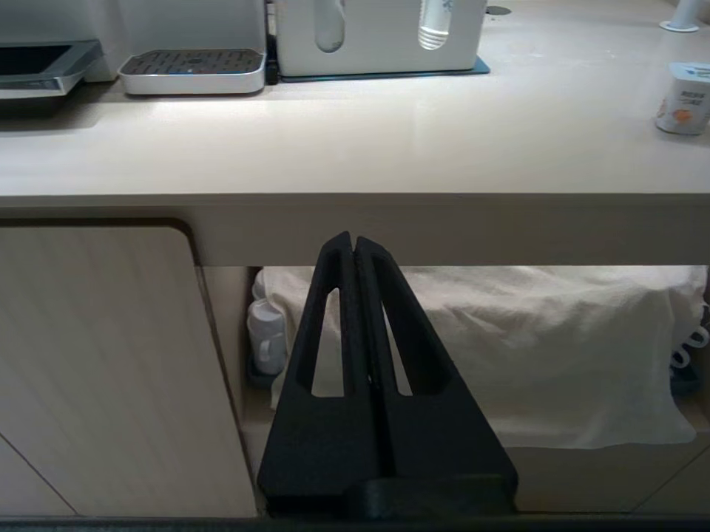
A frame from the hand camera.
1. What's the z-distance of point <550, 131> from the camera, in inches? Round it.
23 in
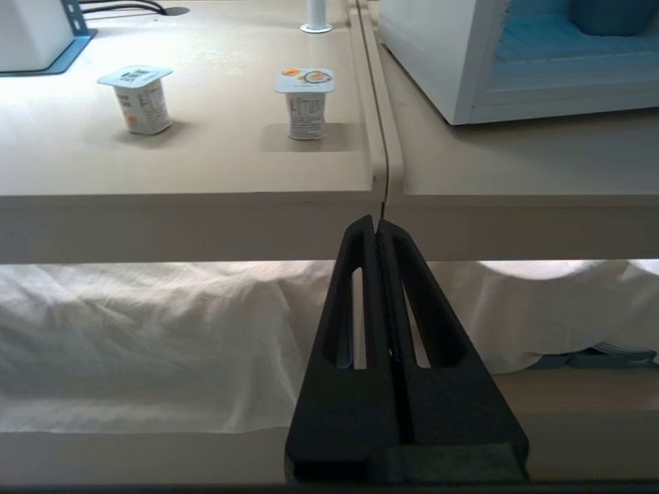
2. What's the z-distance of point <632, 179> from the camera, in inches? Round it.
18 in
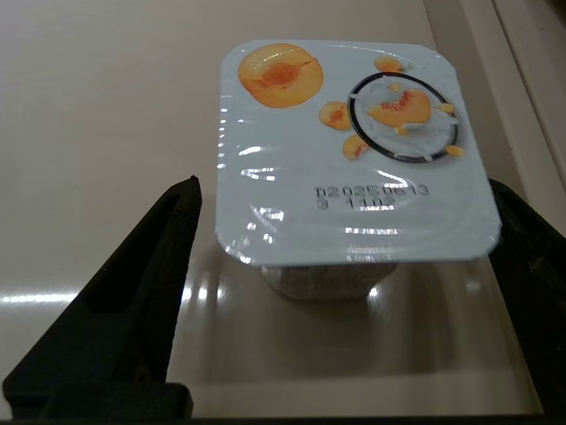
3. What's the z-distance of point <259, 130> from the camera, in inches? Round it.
4 in
